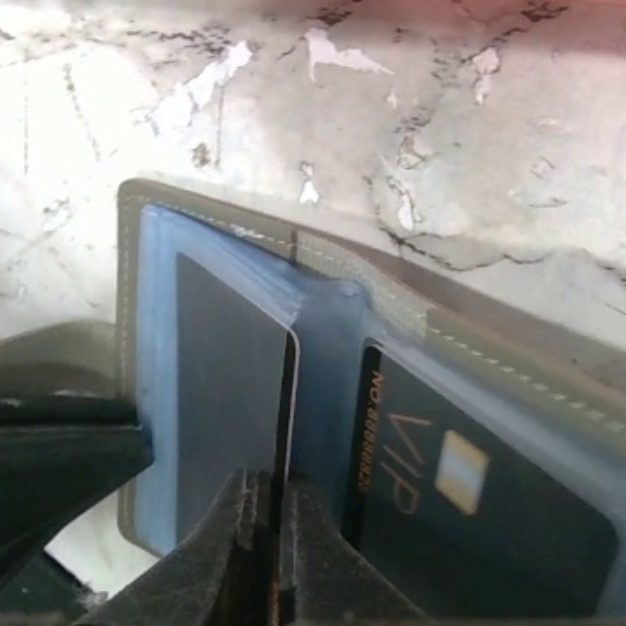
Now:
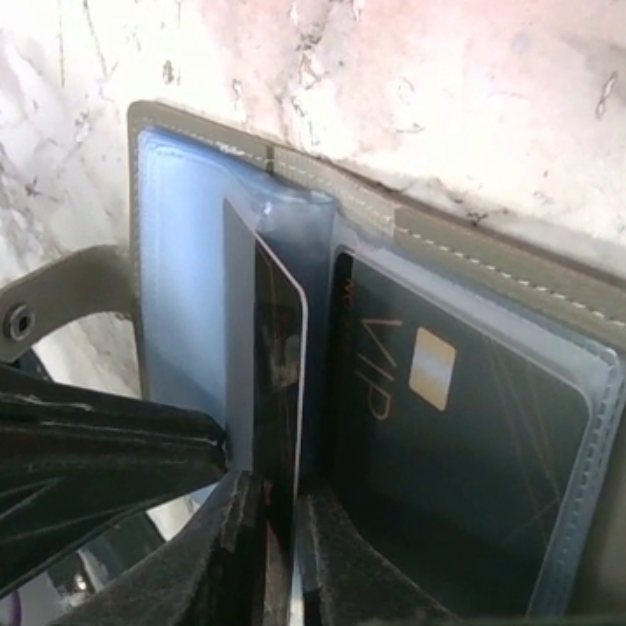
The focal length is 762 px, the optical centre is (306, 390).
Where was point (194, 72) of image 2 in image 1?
[242, 155]
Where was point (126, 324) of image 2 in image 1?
hidden
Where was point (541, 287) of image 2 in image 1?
moved
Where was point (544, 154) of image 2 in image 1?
out of view
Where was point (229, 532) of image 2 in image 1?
on the gripper
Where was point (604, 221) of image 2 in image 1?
out of view
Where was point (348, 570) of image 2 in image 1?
on the gripper
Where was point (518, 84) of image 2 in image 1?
out of view
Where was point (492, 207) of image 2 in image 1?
out of view
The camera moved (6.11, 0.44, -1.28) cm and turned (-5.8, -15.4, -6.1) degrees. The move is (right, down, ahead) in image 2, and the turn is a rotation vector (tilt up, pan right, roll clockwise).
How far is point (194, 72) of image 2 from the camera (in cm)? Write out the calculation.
Same point in image 1: (242, 155)
Lens distortion: small
Corrected for the turn = (242, 155) rotated by (5.8, 15.4, 6.1) degrees = (481, 67)
Parallax in x = 481 − 194 = 287 px
Pixels from centre = 481 − 306 = 175 px
Depth = (focal length × move right − pixels from centre × move ahead) / parallax = (762 × 6.11 − 175 × (-1.28)) / 287 = (4655.82 − (-224)) / 287 = 4879.82 / 287 = 17.0 cm
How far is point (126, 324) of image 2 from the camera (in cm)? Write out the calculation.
Same point in image 1: hidden, so can't triangulate
Depth by eye ≈ 23.5 cm
